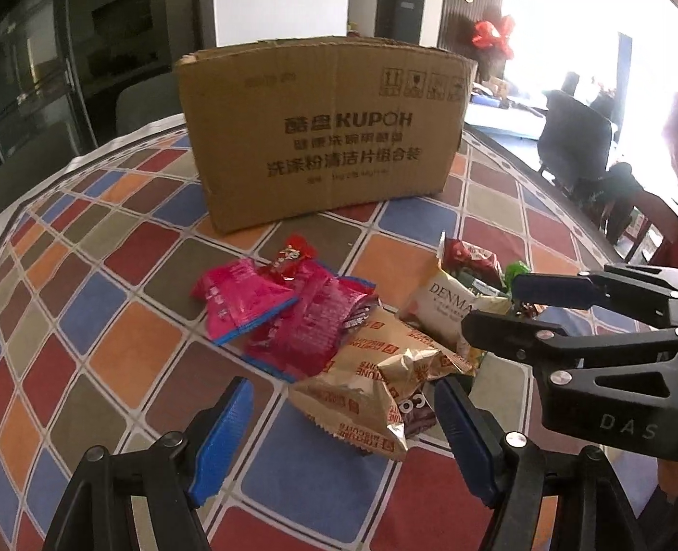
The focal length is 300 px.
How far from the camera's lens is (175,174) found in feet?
1.079

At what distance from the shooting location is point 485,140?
436 millimetres

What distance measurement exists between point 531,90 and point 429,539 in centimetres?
371.7

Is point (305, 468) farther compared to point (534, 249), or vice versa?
point (534, 249)

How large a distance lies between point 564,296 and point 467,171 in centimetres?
26.9

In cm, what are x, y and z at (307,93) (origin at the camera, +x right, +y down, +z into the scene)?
(-2.2, -12.6, 17.5)

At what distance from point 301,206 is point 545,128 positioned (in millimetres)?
1465

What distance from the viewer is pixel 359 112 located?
199 millimetres

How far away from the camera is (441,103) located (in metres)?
0.208

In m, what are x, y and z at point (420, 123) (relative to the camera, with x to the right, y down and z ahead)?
(0.067, -0.130, 0.220)

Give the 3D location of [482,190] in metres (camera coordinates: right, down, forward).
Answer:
(0.172, -0.106, 0.318)

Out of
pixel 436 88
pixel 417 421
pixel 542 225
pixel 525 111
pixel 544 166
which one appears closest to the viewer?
pixel 417 421

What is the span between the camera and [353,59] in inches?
6.45

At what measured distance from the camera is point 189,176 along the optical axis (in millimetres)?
324

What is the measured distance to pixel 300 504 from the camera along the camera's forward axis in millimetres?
118

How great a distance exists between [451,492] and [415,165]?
0.844 ft

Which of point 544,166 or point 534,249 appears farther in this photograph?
point 544,166

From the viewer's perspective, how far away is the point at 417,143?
0.235 m

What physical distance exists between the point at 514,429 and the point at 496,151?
1.414ft

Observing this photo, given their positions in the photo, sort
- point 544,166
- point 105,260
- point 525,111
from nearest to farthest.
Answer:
point 105,260, point 544,166, point 525,111

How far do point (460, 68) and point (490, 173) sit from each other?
200 mm

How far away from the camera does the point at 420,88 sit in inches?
7.62

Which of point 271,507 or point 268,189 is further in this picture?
point 268,189
